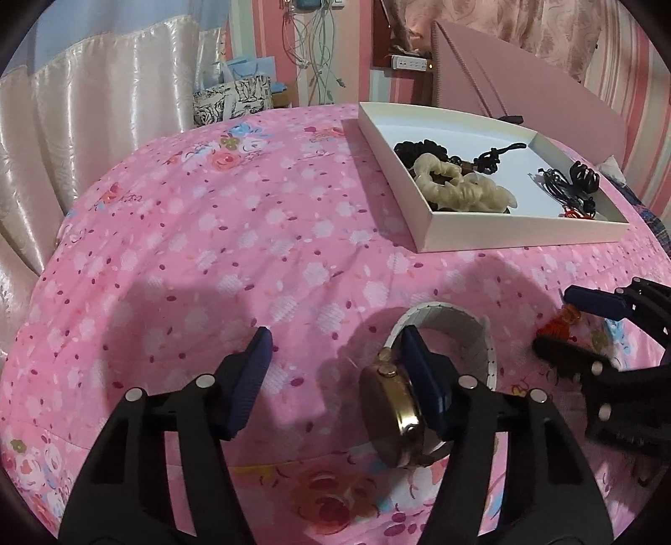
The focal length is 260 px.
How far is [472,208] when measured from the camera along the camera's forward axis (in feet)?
0.501

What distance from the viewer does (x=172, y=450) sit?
0.081 metres

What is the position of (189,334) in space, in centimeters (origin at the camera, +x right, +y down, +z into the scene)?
(-7.9, 3.7, 12.2)

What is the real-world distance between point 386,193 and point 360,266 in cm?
8.4

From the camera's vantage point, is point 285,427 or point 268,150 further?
point 268,150

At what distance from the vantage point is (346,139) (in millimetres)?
274

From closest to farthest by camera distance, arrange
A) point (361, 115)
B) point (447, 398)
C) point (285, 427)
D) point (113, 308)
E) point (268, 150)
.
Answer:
point (447, 398) → point (285, 427) → point (113, 308) → point (268, 150) → point (361, 115)

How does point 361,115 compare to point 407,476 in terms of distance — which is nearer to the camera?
point 407,476

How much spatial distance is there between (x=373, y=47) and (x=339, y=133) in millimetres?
829

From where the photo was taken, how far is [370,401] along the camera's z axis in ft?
0.287

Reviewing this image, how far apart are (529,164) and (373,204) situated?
0.927 feet

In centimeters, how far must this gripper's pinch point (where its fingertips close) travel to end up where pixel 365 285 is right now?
3.4

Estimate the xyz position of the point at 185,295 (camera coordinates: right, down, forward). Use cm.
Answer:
(-8.9, 1.7, 13.7)

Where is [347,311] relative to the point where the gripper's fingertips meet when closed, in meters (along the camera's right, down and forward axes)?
(0.007, -0.011, 0.004)

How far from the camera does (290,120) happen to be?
319 mm

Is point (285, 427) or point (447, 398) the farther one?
point (285, 427)

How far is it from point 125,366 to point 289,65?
41.54 inches

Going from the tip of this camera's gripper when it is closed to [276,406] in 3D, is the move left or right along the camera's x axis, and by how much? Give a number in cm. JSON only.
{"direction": "left", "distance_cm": 2.6}

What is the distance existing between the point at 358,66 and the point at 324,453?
3.649 ft

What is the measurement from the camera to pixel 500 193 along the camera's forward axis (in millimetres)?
154

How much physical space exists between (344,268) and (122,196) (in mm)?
258

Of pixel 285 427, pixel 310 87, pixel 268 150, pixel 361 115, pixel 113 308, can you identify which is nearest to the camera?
pixel 285 427

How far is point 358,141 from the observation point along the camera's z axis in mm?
273

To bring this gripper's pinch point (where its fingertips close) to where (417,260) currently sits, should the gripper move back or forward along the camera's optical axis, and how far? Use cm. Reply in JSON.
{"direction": "forward", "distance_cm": 2.7}

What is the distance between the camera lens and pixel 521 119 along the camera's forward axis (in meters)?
0.803

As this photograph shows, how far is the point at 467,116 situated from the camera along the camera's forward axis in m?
0.297

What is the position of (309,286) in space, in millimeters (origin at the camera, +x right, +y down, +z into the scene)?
(-14, 11, 144)
